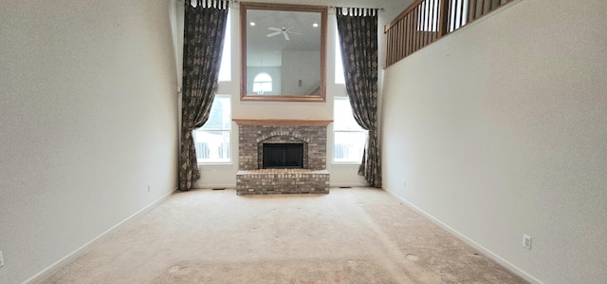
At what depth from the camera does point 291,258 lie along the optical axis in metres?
2.51

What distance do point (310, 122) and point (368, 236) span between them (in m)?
2.77

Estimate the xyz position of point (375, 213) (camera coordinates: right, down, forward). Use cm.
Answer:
(107, 106, 385)

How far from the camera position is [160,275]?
222 centimetres

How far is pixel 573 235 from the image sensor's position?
6.13ft

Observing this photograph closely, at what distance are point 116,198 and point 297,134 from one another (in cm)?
317

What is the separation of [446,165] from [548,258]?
1406 millimetres

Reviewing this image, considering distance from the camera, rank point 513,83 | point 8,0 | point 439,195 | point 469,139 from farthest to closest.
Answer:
point 439,195, point 469,139, point 513,83, point 8,0

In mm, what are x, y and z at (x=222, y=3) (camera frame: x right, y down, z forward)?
(-1553, -2651, 4961)

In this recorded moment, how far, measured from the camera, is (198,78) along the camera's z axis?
196 inches

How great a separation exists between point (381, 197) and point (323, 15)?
12.1 ft

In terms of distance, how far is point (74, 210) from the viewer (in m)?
2.47

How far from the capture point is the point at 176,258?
251 centimetres

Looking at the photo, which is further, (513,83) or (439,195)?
(439,195)

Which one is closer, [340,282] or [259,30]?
[340,282]

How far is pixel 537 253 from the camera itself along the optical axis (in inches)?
83.4

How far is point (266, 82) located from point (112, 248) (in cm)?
363

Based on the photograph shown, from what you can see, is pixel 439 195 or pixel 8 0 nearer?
pixel 8 0

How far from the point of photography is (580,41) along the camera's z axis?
6.01 feet

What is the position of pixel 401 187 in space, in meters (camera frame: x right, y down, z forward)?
(1.70, 0.79, 4.49)

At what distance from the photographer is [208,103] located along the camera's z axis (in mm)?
5020

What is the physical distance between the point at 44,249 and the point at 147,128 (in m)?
2.00

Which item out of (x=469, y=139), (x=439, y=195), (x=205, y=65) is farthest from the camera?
(x=205, y=65)
